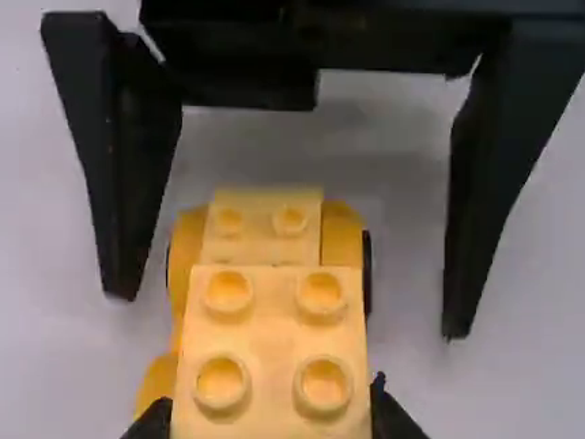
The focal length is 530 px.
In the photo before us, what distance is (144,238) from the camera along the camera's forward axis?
6.42 inches

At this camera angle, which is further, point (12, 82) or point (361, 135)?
point (12, 82)

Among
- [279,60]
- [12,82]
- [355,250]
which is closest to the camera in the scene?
[355,250]

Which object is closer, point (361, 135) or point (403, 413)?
point (403, 413)

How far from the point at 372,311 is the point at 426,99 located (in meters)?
0.10

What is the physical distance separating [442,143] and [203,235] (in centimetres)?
11.4

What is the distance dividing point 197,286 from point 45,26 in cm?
8.8

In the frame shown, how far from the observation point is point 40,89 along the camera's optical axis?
242 mm

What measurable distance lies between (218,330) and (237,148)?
13.5 centimetres

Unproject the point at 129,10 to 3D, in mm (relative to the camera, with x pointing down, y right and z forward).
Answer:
(-109, -85, 274)

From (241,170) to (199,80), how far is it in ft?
0.14

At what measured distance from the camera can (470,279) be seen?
0.14 m

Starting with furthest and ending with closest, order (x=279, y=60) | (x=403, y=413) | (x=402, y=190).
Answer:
(x=402, y=190)
(x=279, y=60)
(x=403, y=413)

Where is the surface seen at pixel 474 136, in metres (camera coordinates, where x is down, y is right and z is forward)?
(-0.022, 0.049, 0.146)

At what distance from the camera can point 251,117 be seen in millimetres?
224

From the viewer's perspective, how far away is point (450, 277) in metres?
0.14

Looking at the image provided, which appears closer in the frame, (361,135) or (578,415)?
(578,415)

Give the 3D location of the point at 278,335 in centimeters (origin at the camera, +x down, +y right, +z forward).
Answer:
(1.9, -0.2, 8.8)

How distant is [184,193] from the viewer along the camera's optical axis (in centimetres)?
20.4

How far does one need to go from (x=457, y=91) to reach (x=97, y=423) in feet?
0.61

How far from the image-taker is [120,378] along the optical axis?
0.536ft

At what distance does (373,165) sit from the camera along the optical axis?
0.21m

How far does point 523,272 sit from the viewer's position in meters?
0.18
